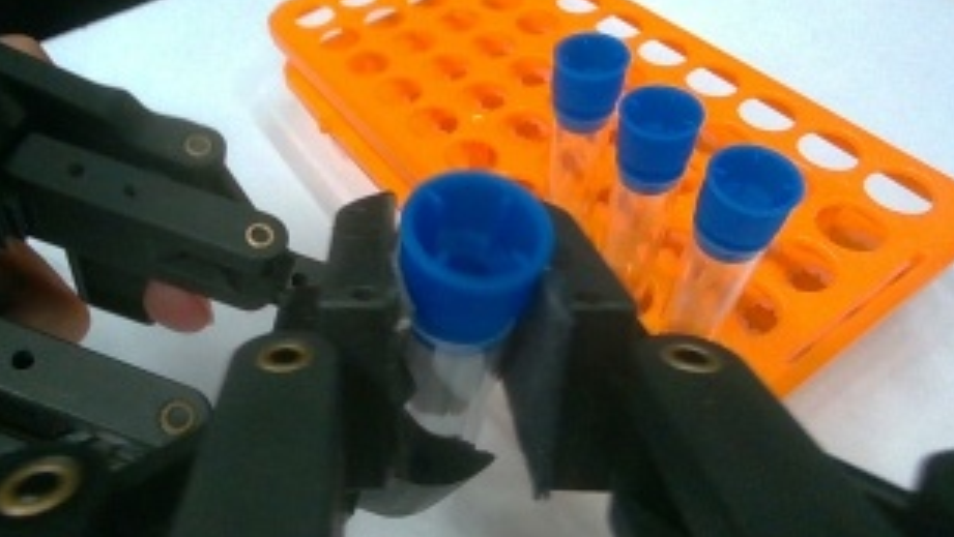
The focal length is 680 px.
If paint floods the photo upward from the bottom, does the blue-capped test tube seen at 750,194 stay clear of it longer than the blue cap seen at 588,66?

no

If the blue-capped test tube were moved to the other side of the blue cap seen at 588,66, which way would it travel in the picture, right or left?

left

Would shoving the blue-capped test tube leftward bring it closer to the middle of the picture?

yes

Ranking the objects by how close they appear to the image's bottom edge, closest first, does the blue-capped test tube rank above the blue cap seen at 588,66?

yes

